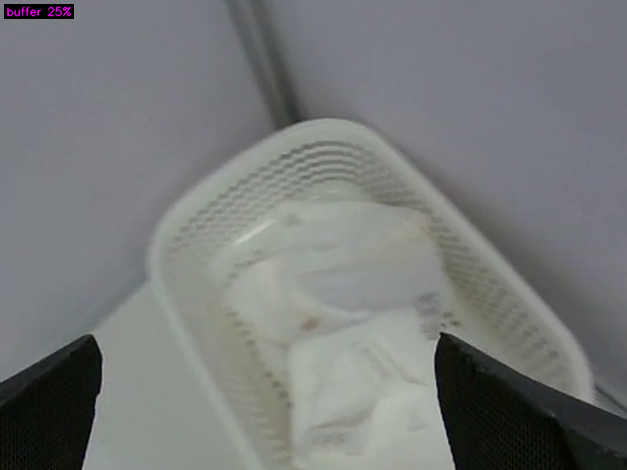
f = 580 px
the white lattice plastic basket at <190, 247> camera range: 53.0 cm
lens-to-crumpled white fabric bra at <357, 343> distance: 45.1 cm
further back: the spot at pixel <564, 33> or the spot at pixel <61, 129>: the spot at pixel <61, 129>
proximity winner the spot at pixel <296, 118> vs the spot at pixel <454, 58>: the spot at pixel <454, 58>
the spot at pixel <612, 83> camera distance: 26.9 cm
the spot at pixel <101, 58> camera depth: 42.8 cm
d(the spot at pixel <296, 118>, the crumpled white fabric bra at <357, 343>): 26.9 cm
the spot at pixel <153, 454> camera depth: 50.6 cm
